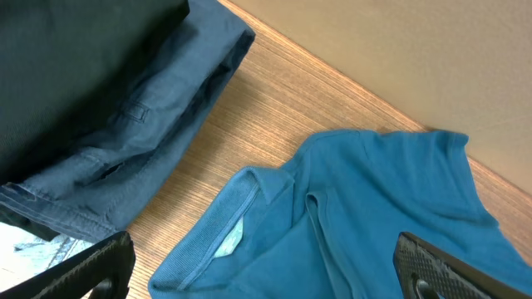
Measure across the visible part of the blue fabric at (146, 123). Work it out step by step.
Real size ≈ 22.8 cm
Endpoints: (45, 224), (247, 25)
Size in the image = √((247 - 45)² + (224 - 25)²) = 284 px
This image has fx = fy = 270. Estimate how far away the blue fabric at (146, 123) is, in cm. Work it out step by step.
Depth = focal length × real size / size in the image = 270 × 22.8 / 284 = 21.7 cm
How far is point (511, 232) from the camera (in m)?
0.41
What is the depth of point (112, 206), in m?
0.22
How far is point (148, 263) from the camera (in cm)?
26.7
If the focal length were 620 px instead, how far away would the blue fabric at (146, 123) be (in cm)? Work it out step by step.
Depth = focal length × real size / size in the image = 620 × 22.8 / 284 = 49.8 cm
